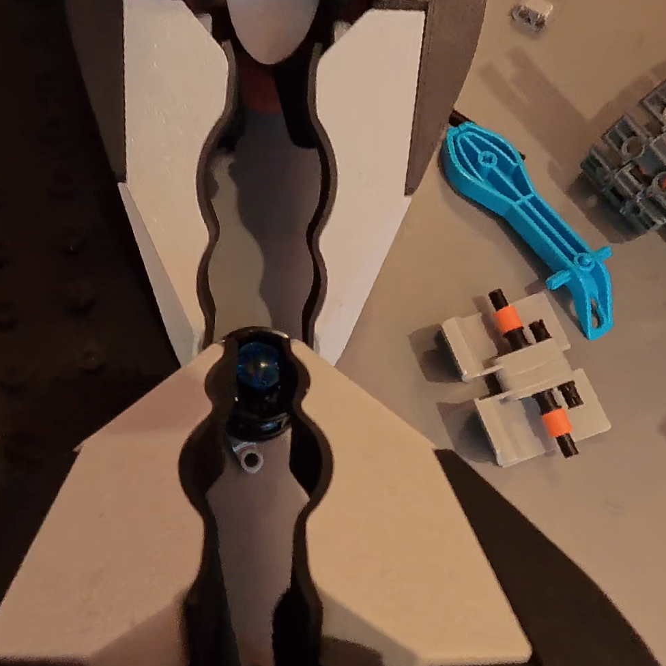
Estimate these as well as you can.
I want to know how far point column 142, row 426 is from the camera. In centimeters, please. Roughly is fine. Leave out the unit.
9
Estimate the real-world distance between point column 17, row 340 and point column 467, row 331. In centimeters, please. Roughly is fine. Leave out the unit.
15
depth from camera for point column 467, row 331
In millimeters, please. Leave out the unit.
205
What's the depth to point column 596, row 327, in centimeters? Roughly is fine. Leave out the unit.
23
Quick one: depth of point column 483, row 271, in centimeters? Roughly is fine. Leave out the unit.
23
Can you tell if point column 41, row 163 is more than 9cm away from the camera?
Yes
